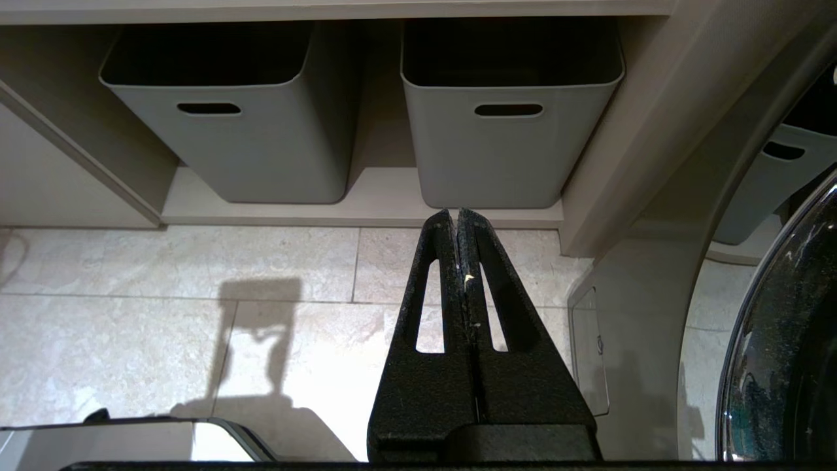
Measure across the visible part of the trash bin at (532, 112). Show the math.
Real size ≈ 22.5 cm
Edge pixels: (409, 112), (600, 112)
Size in the image = 600 − 409 = 191 px
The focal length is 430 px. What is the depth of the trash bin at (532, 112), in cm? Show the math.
Depth = focal length × real size / size in the image = 430 × 22.5 / 191 = 50.7 cm
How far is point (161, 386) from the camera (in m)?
0.66
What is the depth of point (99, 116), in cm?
61.3
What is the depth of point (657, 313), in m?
0.38
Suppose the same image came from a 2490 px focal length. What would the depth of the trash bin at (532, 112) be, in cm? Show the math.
Depth = focal length × real size / size in the image = 2490 × 22.5 / 191 = 293.3 cm
